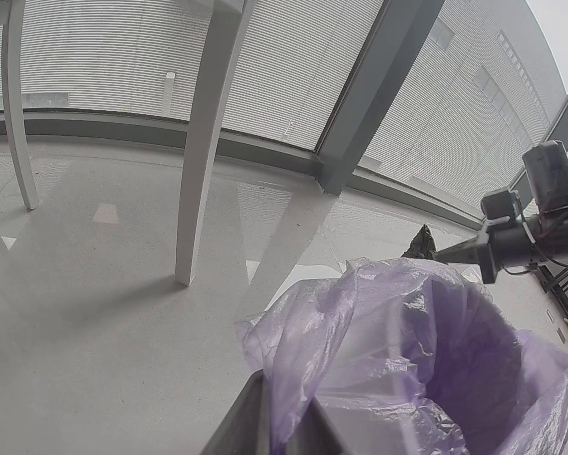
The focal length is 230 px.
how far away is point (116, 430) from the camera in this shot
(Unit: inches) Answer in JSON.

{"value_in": 6.5}

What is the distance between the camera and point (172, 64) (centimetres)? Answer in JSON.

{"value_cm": 55.5}

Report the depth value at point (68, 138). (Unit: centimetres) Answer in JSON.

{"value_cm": 51.0}

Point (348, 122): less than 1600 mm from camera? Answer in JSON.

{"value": true}

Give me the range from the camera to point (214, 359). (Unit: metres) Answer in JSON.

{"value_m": 0.282}

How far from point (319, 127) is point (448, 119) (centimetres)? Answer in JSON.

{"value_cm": 57.3}

